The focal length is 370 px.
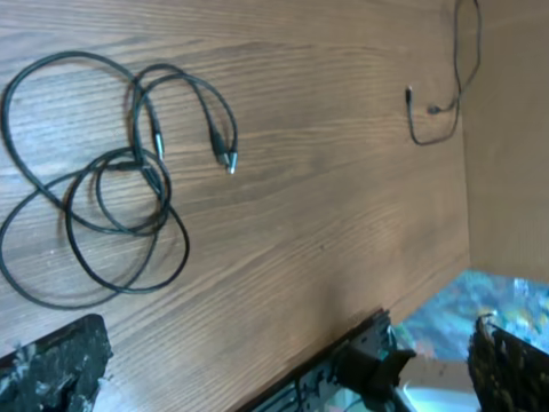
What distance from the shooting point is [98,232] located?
15.63 inches

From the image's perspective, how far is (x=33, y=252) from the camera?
362mm

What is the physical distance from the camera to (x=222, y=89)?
0.478m

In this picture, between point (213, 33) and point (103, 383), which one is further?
point (213, 33)

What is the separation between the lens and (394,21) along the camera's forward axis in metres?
0.697

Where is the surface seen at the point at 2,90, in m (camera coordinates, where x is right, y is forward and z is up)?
(-0.242, 0.342, 0.103)

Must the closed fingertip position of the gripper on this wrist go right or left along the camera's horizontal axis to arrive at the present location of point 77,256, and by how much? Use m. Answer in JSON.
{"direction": "left", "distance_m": 0.202}

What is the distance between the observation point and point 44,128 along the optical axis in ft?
1.186

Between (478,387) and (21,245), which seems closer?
(478,387)

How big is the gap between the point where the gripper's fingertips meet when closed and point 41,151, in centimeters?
35.9

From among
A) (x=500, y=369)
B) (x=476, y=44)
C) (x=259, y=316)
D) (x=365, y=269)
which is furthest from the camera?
(x=476, y=44)

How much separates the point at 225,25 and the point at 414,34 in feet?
1.499

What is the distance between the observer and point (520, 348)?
0.074 metres

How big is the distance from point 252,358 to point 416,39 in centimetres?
68.7

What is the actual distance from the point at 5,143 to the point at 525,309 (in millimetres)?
1088

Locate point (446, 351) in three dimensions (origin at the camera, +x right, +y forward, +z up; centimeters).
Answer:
(53.2, 111.3, -45.0)

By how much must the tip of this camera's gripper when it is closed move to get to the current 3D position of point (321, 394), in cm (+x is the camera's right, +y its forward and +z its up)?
(7.2, 48.9, -26.5)

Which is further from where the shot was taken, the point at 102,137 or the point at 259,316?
the point at 259,316

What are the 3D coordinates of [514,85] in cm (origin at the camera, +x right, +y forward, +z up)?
(53.0, 78.9, 26.7)

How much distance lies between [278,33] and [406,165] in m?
0.379

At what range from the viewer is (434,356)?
115.5cm

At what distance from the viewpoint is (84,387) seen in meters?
0.088

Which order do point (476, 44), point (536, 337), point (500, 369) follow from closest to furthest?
point (500, 369), point (476, 44), point (536, 337)

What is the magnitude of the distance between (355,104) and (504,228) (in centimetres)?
54.1

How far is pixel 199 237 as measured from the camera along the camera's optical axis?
46.8 cm

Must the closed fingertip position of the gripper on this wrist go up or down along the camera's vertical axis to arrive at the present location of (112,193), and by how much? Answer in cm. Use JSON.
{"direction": "up", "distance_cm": 4.7}

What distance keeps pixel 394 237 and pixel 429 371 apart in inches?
12.73
